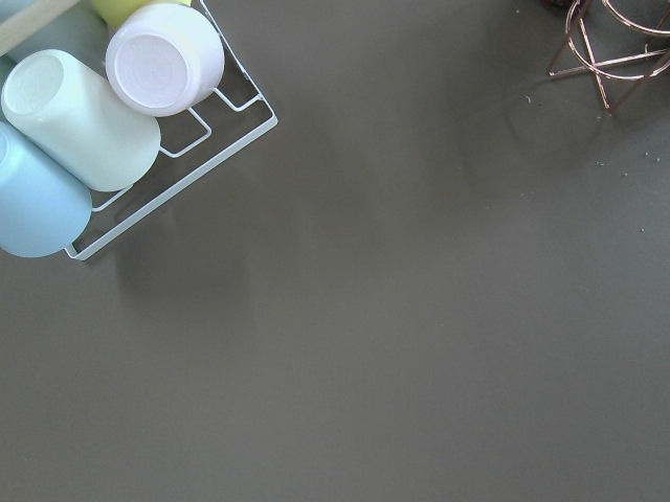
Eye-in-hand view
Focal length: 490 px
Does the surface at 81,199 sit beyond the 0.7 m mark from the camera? no
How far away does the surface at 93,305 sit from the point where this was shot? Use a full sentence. The surface at 93,305 has a depth from the camera of 0.446 m.
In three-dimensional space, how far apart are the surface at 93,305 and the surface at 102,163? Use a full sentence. The real-world distance between the surface at 93,305 and the surface at 102,163 is approximately 0.165 m.
